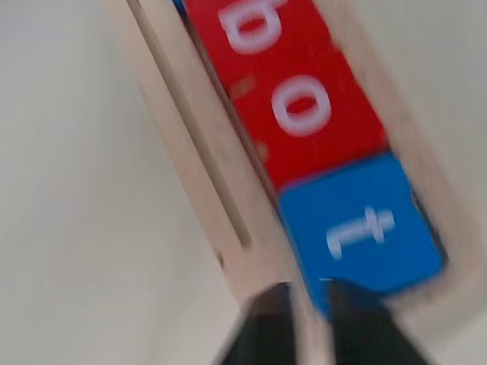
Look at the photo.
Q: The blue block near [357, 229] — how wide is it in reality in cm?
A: ~3.0 cm
